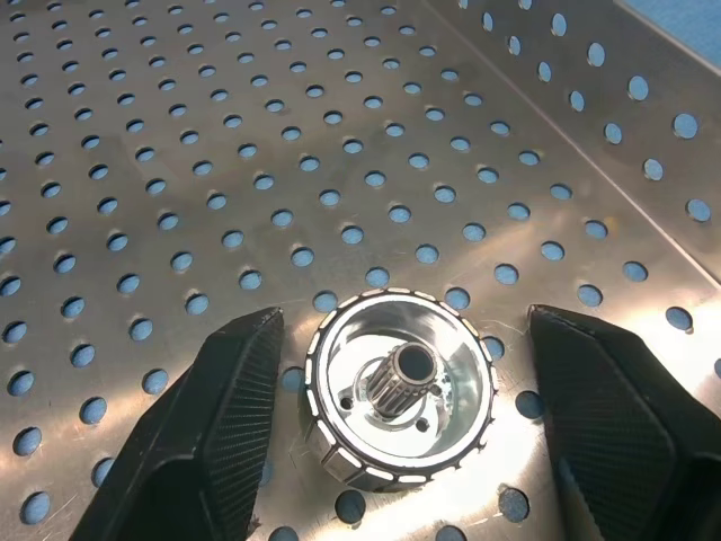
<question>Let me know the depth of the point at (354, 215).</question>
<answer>Roughly 133 millimeters from the viewpoint.</answer>
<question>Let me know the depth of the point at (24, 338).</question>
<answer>Roughly 115 millimeters from the viewpoint.</answer>
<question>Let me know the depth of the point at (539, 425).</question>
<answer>Roughly 101 millimeters from the viewpoint.</answer>
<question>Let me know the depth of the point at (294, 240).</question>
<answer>Roughly 130 millimeters from the viewpoint.</answer>
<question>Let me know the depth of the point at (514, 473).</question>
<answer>Roughly 97 millimeters from the viewpoint.</answer>
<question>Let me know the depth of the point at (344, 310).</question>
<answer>Roughly 95 millimeters from the viewpoint.</answer>
